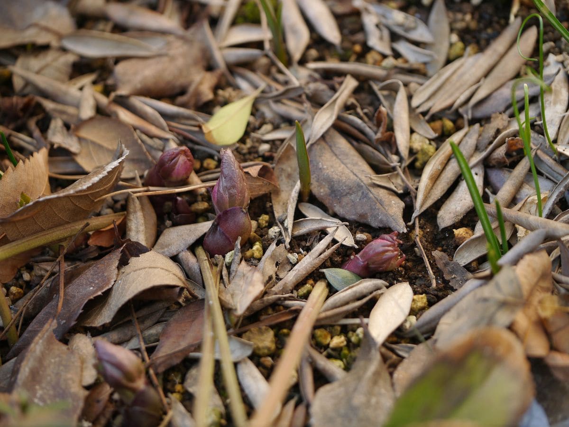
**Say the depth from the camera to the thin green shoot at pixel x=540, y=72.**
11.5 inches

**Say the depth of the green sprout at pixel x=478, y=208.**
10.7 inches

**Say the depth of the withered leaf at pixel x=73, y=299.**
11.2 inches

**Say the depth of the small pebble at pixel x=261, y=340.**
10.9 inches

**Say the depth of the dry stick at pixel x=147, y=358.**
10.8 inches

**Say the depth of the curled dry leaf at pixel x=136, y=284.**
11.0 inches

